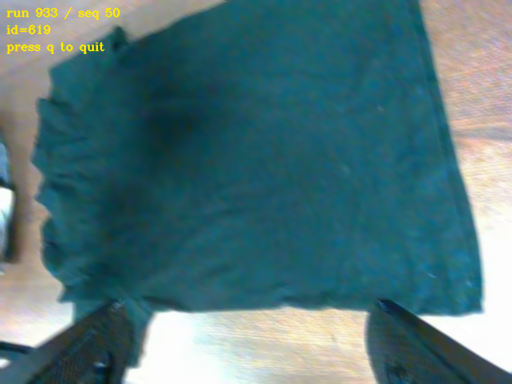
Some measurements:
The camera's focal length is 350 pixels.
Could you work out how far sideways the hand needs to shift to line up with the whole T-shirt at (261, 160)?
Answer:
Probably 0.6in to the right.
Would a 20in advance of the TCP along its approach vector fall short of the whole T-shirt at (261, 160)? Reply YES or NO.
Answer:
NO
